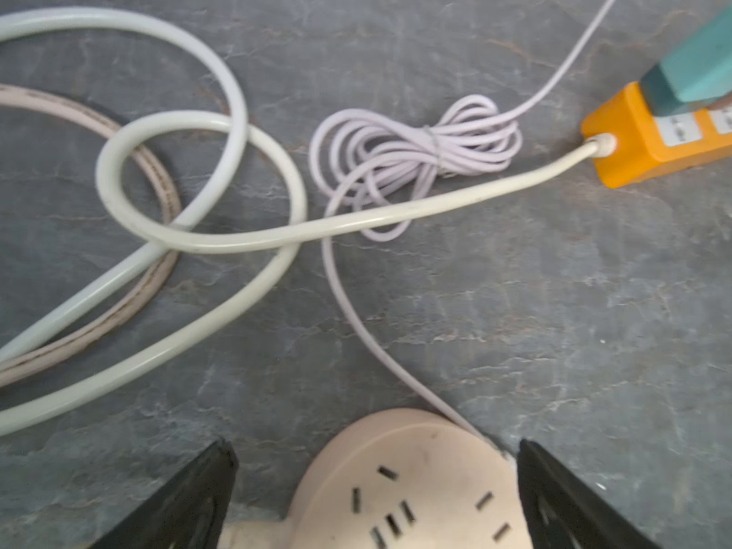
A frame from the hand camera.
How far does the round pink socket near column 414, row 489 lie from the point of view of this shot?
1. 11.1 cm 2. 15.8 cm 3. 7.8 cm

1.

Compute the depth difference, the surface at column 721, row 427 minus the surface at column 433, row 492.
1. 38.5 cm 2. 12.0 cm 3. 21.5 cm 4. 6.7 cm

4.

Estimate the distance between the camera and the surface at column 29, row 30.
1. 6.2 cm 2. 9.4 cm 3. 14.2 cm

3.

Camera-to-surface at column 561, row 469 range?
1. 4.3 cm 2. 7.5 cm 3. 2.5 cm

2.

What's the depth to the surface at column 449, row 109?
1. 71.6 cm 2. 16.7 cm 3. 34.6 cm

2.

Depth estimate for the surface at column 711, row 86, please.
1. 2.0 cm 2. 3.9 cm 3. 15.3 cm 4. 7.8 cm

3.

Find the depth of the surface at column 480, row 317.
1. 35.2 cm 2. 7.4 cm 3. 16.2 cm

3.

